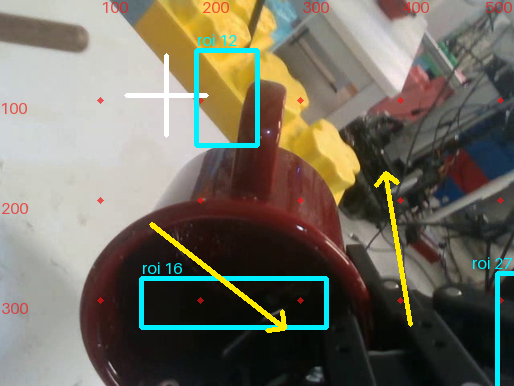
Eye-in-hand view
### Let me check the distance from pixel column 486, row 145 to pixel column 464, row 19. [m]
0.74 m

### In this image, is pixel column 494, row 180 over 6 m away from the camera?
No

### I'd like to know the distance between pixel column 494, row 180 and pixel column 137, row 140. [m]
2.66 m

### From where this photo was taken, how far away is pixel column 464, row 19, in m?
2.53 m

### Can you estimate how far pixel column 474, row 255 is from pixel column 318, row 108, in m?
1.41 m

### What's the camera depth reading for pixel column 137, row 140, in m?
0.43 m

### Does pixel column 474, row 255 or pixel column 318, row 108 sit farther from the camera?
Pixel column 474, row 255

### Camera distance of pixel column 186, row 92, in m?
0.52 m

